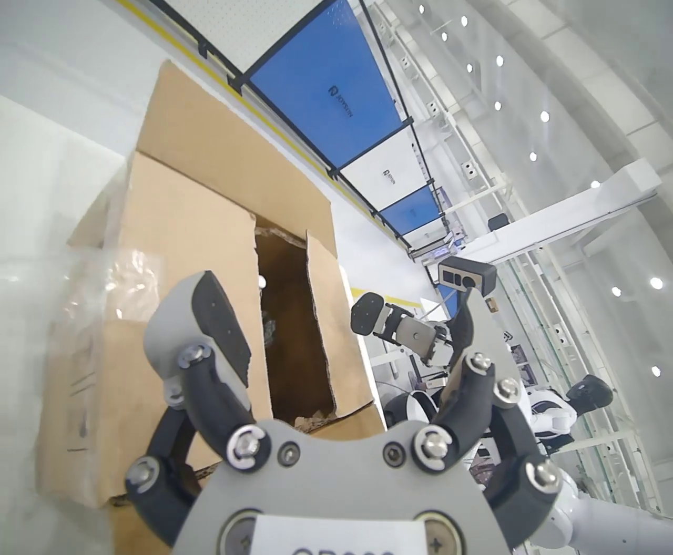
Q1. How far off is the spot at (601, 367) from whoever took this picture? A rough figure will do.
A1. About 257 inches.

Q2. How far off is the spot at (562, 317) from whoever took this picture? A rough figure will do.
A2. About 276 inches.

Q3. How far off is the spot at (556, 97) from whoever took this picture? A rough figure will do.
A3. About 230 inches.

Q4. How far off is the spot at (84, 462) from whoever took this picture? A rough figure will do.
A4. About 5 inches.

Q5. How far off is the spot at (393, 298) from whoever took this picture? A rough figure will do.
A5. About 135 inches.

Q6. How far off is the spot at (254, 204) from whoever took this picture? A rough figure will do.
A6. About 11 inches.

